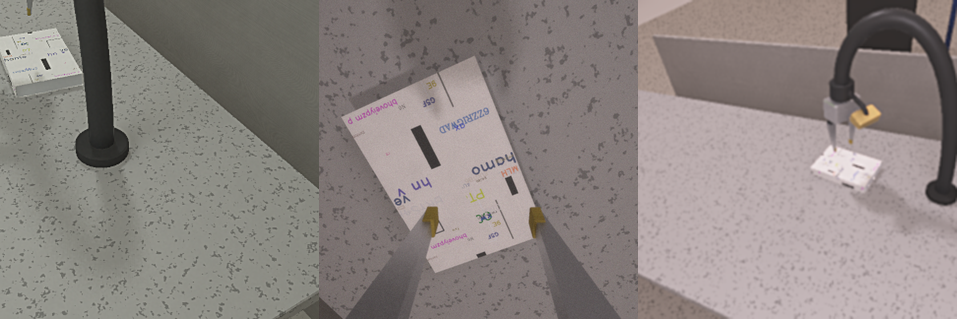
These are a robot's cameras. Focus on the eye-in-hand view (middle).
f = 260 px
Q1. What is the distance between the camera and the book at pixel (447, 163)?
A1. 0.250 m.

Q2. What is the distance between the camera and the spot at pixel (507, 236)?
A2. 0.277 m.

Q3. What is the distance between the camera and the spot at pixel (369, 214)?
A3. 0.300 m.

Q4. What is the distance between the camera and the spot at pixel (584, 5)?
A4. 0.231 m.

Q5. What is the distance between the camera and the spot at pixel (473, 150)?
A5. 0.246 m.

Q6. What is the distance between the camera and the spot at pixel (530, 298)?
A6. 0.343 m.

